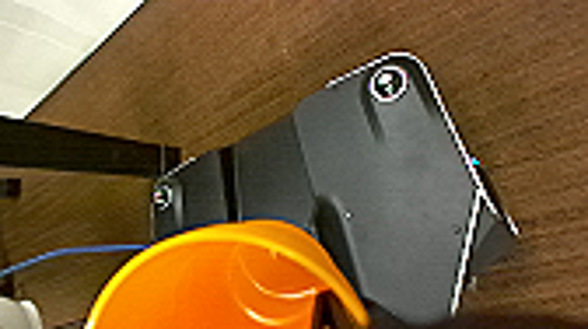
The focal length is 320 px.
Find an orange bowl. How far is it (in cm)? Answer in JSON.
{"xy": [229, 274], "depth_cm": 15.4}
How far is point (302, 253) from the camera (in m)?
0.11
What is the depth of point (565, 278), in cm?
53.0
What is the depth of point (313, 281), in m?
0.14
